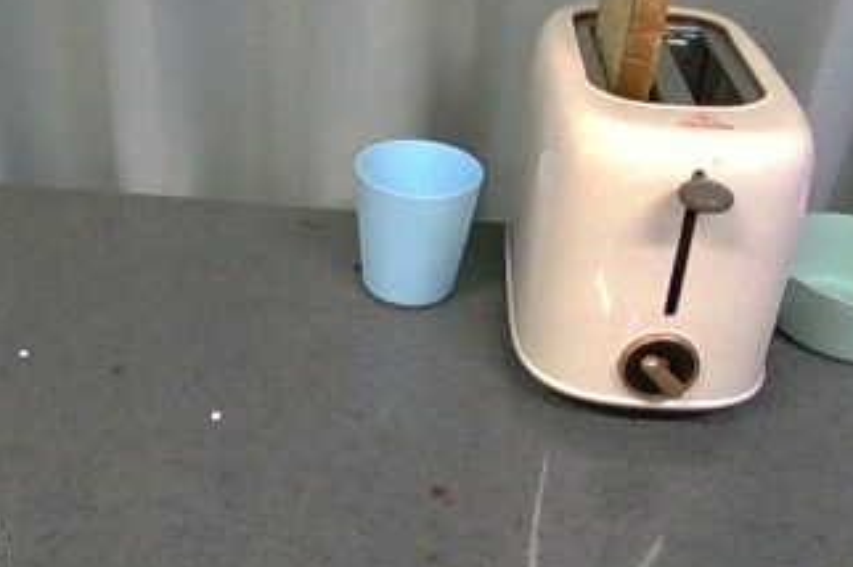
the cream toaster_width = 13.5 cm
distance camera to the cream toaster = 48.8 cm
